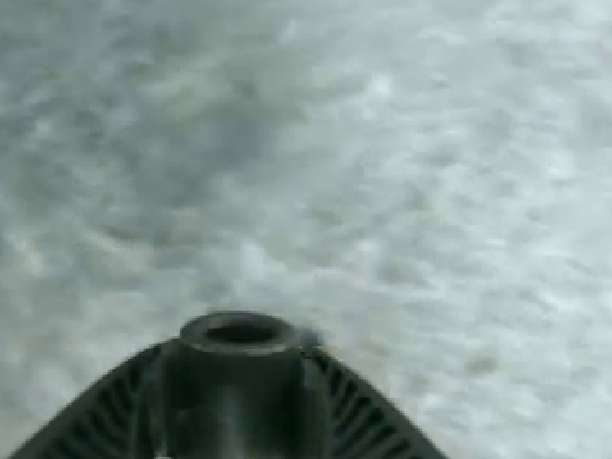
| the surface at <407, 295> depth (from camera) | 17.9 centimetres. |
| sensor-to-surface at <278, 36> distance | 17.7 centimetres. |
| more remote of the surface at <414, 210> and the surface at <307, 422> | The surface at <414, 210>. |
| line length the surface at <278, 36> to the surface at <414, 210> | 5.3 centimetres. |
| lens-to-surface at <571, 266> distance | 18.1 centimetres. |
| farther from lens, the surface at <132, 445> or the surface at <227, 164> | The surface at <227, 164>. |
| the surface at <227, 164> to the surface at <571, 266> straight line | 8.6 centimetres. |
